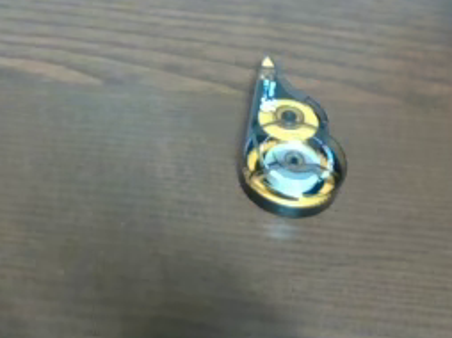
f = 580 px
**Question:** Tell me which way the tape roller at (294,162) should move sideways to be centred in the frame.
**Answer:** left

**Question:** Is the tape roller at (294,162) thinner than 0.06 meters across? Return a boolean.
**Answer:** true

